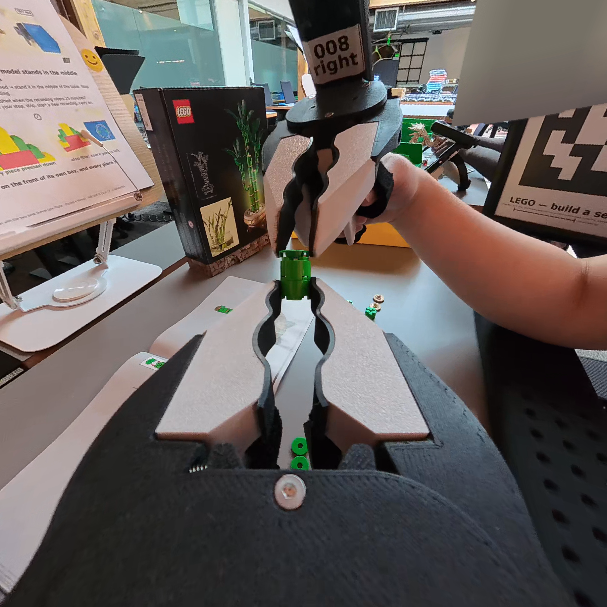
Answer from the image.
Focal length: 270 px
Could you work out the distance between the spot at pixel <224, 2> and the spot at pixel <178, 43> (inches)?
Around 61.7in.
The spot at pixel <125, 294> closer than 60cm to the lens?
Yes.
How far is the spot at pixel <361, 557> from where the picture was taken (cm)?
Around 4.2cm.
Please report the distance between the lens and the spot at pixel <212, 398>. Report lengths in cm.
Around 7.2cm.
